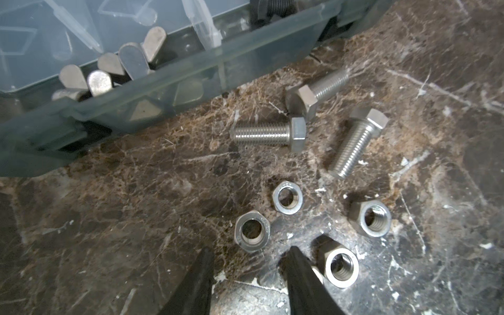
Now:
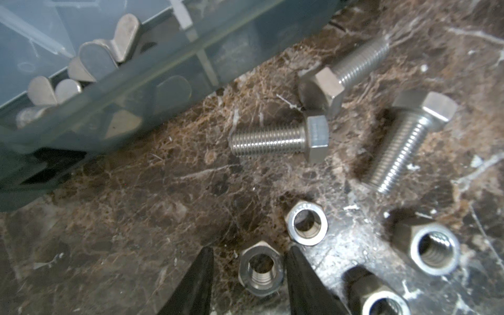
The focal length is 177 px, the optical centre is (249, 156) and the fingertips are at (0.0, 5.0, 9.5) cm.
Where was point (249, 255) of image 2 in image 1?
[244, 219]
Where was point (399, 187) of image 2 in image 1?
[354, 177]
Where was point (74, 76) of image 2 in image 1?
[104, 68]
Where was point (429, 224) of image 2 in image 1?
[372, 200]
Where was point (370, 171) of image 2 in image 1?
[334, 161]
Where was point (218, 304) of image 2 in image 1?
[214, 265]
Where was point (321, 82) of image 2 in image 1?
[302, 95]
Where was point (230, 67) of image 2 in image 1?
[234, 77]
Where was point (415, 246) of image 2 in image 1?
[362, 216]
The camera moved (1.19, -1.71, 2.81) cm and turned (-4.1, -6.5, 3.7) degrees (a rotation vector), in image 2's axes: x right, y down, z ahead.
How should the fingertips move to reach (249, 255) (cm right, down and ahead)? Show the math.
Same point in image 1: (244, 219)
Lens distortion: small
Corrected for the turn = (244, 219) rotated by (4.1, 6.5, -3.7) degrees = (268, 205)
Shift in y = 205 - 255 = -50 px
Pixels from centre = 205 - 156 = 49 px
Depth = (focal length · move down - pixels from centre · move ahead) / shift = (177 · (-1.71) - 49 · 2.81) / (-50) = (-302.67 - 137.69) / (-50) = -440.36 / (-50) = 8.8 cm
Right of the camera ≈ 0.0 cm
Down from the camera ≈ 4.6 cm
Offset = (right, down, depth) - fingertips = (0.0, 4.6, 8.8) - (0.0, 5.0, 9.5) = (0.0, -0.4, -0.7) cm
Between the fingers? yes
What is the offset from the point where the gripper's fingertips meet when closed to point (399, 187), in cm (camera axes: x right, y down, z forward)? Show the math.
Same point in image 1: (354, 177)
Lens distortion: small
Corrected for the turn = (354, 177) rotated by (4.1, 6.5, -3.7) degrees = (383, 157)
Shift in y = 157 - 187 = -30 px
Pixels from centre = 157 - 156 = 1 px
Depth = (focal length · move down - pixels from centre · move ahead) / shift = (177 · (-1.71) - 1 · 2.81) / (-30) = (-302.67 - 2.81) / (-30) = -305.48 / (-30) = 10.2 cm
Right of the camera = (x - centre x) · depth / focal length = (399 - 249) · 10.2 / 177 = 8.6 cm
Down from the camera = (y - centre y) · depth / focal length = (187 - 156) · 10.2 / 177 = 1.8 cm
Offset = (right, down, depth) - fingertips = (8.6, 1.8, 10.2) - (0.0, 5.0, 9.5) = (8.6, -3.2, 0.7) cm
Between the fingers? no
